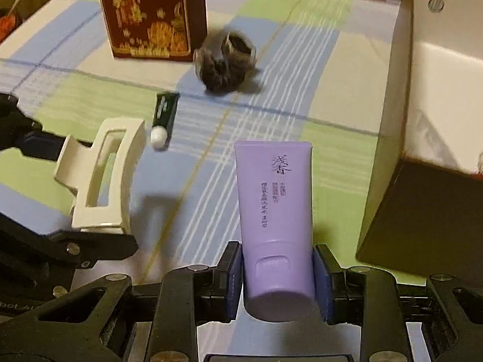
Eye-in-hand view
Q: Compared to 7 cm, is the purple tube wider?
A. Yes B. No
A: B
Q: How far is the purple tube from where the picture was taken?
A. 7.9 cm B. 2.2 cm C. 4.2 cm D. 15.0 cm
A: D
